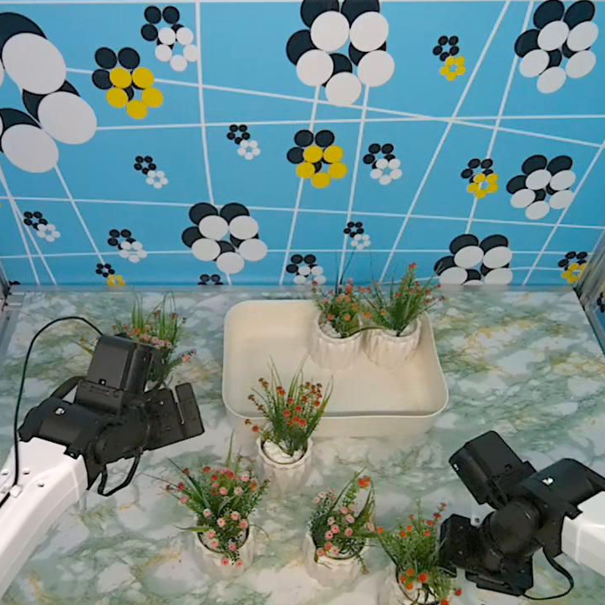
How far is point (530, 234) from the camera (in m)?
1.166
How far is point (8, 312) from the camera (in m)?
1.224
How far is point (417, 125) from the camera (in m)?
0.995
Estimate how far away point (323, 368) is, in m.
1.099
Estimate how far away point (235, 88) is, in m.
0.955
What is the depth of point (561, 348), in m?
1.137
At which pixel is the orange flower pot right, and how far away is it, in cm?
(414, 293), 103.1 cm
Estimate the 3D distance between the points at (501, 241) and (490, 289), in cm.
11.9
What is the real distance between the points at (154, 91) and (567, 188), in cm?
73.2
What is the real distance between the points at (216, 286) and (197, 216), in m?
0.171
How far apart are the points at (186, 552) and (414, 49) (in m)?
0.815
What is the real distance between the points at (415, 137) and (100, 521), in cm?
79.1
